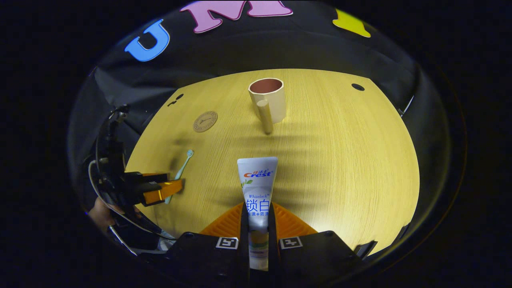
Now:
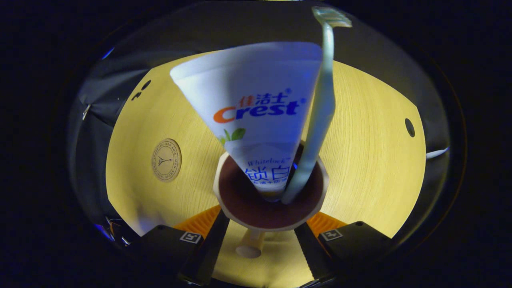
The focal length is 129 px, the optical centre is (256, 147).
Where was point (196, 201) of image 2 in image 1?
[224, 134]
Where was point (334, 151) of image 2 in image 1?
[299, 98]
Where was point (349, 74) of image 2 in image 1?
[306, 72]
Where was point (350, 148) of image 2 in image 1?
[309, 96]
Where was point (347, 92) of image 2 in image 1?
[304, 79]
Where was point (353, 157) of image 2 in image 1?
[313, 99]
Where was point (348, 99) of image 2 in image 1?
[304, 81]
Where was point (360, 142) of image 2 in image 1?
[315, 94]
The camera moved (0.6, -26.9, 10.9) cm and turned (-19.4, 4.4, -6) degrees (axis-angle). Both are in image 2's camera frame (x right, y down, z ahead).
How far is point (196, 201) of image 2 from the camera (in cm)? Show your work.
Same point in image 1: (224, 134)
Lens distortion: too large to triangulate
Estimated depth ≈ 19.1 cm
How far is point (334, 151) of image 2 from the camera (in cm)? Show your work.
Same point in image 1: (299, 98)
Lens distortion: too large to triangulate
Estimated depth ≈ 17.7 cm
